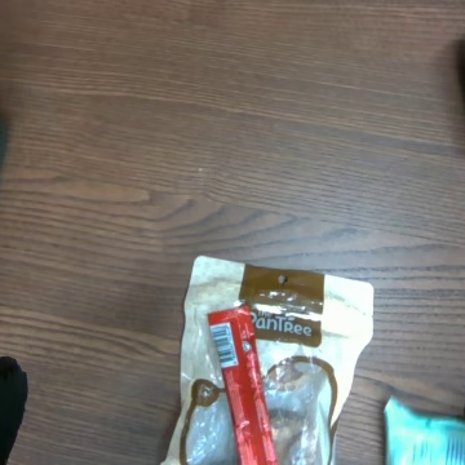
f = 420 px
the snack bag near (x=311, y=308) horizontal side vs hand - Right
the snack bag near (x=311, y=308) forward distance from tips along the approach axis - 210 millimeters
